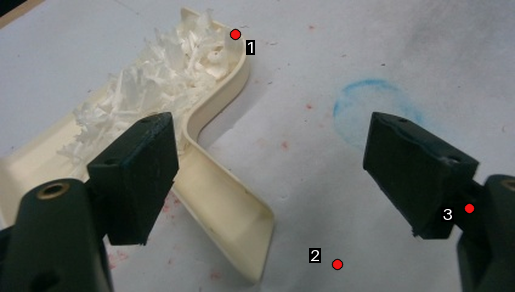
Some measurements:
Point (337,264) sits 114 millimetres from the camera.
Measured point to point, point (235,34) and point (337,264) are 145 millimetres apart.
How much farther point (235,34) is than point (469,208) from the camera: 104 millimetres.
